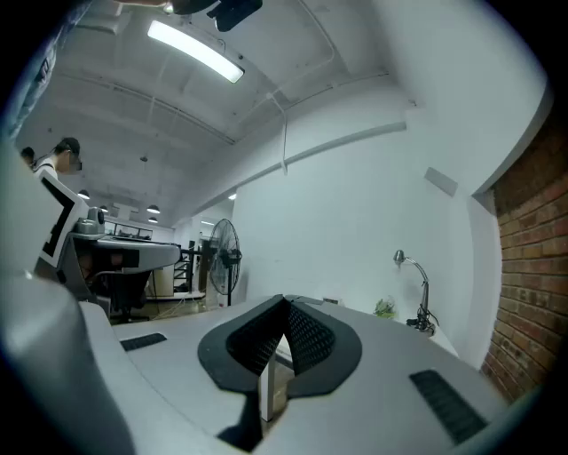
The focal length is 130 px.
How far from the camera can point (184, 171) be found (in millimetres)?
3288

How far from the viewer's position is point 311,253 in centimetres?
105.3

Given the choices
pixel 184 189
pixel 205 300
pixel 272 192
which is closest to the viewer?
pixel 272 192

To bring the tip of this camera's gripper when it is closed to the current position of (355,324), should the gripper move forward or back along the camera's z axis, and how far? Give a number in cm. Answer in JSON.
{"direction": "back", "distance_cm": 4.7}

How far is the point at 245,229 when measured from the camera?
1652 millimetres

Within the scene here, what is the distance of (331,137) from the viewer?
106.4 centimetres

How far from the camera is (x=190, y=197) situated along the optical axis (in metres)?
3.835

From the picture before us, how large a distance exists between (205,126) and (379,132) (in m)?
2.705

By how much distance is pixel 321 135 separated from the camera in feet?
3.720

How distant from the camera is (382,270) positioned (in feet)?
2.350

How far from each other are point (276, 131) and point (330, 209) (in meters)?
1.382

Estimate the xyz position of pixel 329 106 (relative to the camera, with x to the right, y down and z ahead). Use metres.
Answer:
(0.488, -1.350, 1.137)

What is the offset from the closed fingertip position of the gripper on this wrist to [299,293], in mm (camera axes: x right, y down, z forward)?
(122, 483, 929)

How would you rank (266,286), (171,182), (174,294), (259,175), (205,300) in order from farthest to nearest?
(171,182) → (205,300) → (174,294) → (259,175) → (266,286)

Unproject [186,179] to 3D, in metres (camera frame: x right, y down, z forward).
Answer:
(-3.243, -1.596, 3.690)

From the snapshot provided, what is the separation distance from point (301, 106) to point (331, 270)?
1992 mm

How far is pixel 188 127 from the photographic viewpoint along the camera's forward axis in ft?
6.378

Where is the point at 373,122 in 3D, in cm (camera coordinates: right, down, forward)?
(73.8, -89.5, 83.2)

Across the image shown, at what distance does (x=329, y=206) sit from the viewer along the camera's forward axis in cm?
103.1

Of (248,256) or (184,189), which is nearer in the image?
(248,256)

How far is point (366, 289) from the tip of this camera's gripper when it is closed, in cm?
90.4

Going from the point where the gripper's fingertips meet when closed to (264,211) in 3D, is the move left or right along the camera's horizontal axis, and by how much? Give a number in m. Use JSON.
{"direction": "left", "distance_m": 0.225}

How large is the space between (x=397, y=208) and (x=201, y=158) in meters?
3.963

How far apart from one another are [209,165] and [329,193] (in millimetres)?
3493

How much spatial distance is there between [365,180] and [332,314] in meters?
1.075

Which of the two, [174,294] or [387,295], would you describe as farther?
[174,294]
